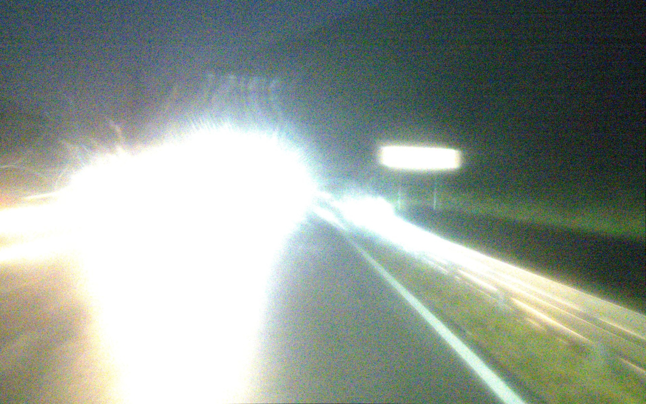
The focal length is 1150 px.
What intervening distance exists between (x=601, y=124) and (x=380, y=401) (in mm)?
18459

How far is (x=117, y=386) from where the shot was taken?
8.60m

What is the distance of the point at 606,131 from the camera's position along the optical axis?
2418cm

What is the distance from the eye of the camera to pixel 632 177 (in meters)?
20.6

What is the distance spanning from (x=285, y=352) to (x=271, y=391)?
6.06 feet

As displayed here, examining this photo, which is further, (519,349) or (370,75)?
(370,75)

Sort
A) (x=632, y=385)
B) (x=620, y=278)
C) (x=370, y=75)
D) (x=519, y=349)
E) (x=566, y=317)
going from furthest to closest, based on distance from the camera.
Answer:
(x=370, y=75) → (x=620, y=278) → (x=519, y=349) → (x=566, y=317) → (x=632, y=385)

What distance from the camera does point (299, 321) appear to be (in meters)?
12.5

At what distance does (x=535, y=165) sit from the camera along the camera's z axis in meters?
28.8

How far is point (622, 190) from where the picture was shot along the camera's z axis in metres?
20.5

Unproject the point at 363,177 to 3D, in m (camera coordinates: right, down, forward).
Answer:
(1.23, -0.59, 33.52)

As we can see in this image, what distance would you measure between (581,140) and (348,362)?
17.2 metres

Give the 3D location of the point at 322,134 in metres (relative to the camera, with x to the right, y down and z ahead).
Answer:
(0.05, -1.83, 33.50)

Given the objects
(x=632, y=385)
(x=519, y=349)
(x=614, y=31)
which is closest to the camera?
(x=632, y=385)

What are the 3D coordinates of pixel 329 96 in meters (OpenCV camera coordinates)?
(0.26, -2.91, 33.45)

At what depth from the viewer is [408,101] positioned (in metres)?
33.3

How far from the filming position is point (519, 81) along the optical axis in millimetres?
32869

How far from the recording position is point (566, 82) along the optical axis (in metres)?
27.1

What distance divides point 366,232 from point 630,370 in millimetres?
25630

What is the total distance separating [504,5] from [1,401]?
26.9m

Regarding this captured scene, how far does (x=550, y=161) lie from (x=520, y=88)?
386cm

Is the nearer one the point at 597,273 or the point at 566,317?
the point at 566,317

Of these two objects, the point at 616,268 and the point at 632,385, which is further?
the point at 616,268
